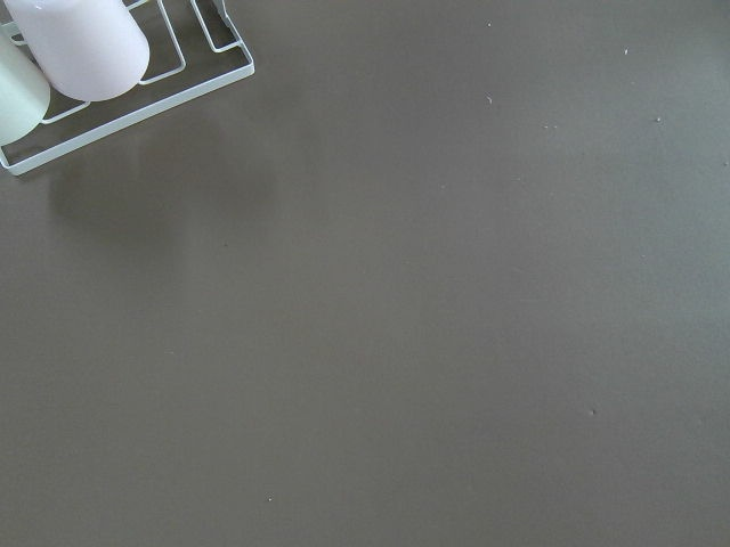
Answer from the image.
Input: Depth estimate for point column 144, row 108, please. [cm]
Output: ~45.6 centimetres
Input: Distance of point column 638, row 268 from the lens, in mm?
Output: ~489 millimetres
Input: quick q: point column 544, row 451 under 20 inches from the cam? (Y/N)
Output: Y
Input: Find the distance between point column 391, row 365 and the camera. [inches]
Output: ~17.3 inches
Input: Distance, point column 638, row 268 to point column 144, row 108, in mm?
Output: ~463 millimetres
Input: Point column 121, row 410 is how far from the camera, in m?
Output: ~0.407 metres
